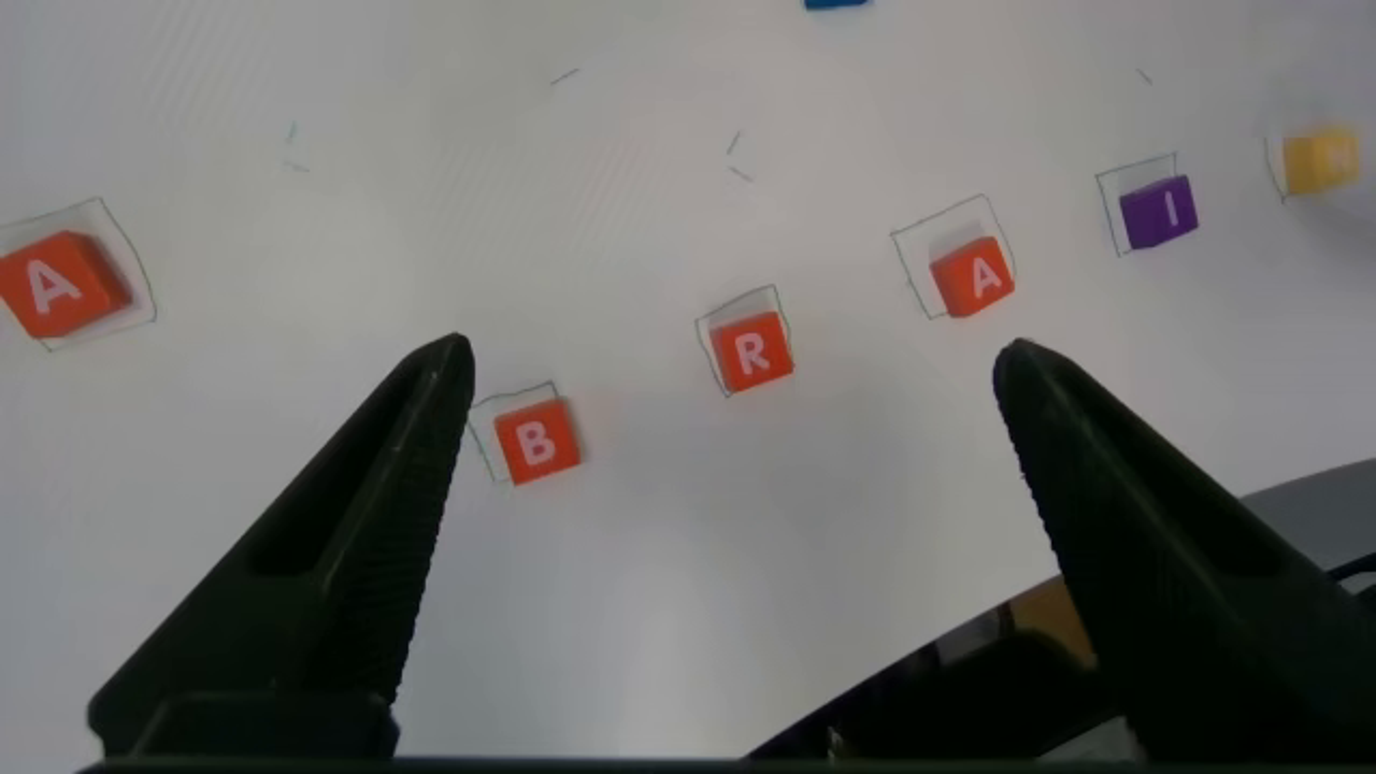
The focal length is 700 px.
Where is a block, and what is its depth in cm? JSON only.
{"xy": [59, 278], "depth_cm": 25.0}
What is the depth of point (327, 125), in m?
0.278
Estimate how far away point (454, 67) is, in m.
0.287
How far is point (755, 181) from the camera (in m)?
0.319
